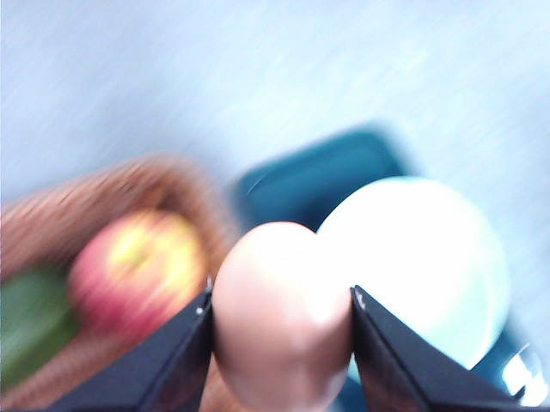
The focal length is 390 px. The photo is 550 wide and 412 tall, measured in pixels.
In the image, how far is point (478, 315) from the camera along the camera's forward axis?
0.924 ft

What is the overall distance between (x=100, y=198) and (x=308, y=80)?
0.246 m

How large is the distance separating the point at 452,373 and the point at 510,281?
33.0 cm

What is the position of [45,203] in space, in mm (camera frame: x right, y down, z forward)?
(-152, -1, 248)

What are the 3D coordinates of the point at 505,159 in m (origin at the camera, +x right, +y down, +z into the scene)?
(0.231, -0.049, 0.413)

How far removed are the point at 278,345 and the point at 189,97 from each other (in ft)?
1.053

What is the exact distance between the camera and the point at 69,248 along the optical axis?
279 mm

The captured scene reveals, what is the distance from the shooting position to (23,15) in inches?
14.90

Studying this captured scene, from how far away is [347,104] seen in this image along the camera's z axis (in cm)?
40.7

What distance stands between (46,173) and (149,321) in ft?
0.573

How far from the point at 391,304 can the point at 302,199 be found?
11.6cm

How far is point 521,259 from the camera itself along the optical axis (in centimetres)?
36.9

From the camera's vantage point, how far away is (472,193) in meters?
0.389

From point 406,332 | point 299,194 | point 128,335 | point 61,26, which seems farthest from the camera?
point 61,26

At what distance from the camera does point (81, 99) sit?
0.354m

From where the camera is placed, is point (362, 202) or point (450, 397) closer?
point (450, 397)

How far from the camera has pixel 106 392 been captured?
2.89 inches

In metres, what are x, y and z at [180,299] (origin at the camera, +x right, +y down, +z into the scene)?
(-0.065, 0.059, 0.242)

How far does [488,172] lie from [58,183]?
1.315 feet

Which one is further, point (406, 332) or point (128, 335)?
point (128, 335)

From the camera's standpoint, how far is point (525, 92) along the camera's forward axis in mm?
457

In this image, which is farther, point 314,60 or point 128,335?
point 314,60

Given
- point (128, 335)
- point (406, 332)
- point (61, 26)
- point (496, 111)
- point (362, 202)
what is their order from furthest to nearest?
point (496, 111) > point (61, 26) > point (362, 202) > point (128, 335) > point (406, 332)
